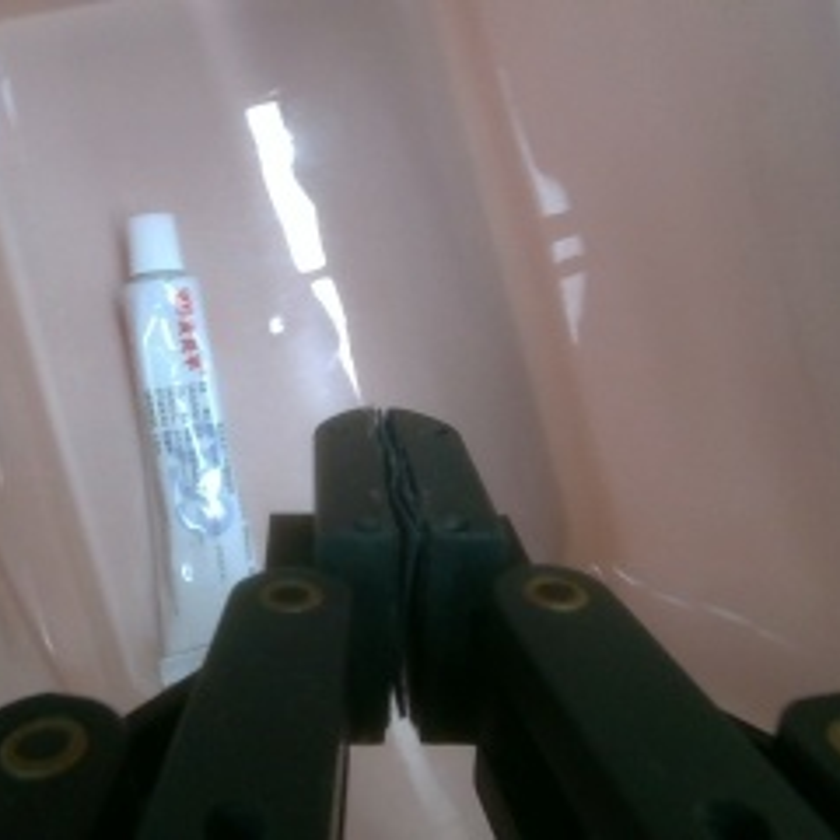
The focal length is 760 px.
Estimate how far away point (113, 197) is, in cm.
22.5
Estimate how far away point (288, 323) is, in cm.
23.3
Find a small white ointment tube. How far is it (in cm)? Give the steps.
Pixel: (183, 456)
Edge pixels: (146, 449), (226, 441)
Size in pixels = √((226 - 146)² + (449 - 441)²) = 80 px
Physical size ≈ 2.3 cm
Distance from the camera = focal length · physical size / size in pixels = 760 · 2.3 / 80 = 21.8 cm
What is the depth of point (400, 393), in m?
0.239
